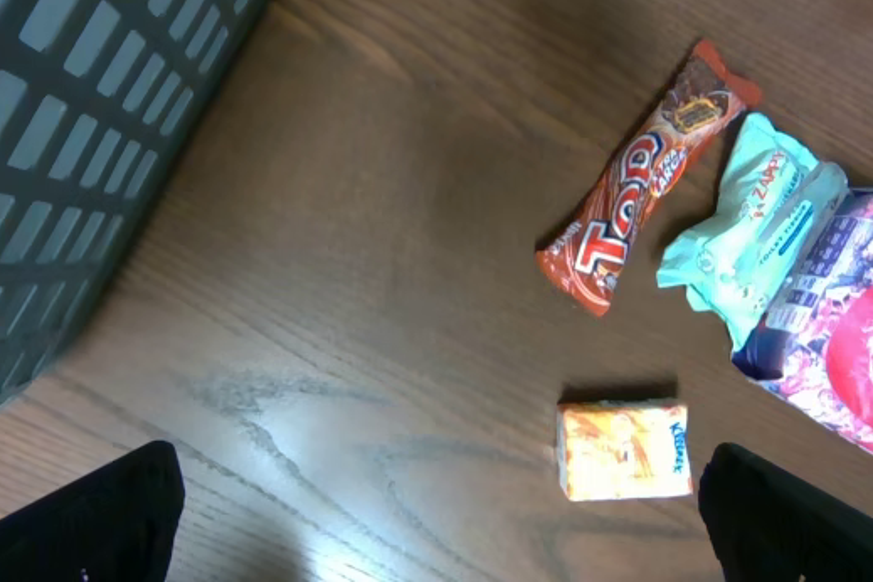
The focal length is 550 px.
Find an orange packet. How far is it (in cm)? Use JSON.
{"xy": [710, 95], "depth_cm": 32.2}
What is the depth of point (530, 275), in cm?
33.5
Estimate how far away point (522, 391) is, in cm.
33.4
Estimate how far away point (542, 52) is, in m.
0.338
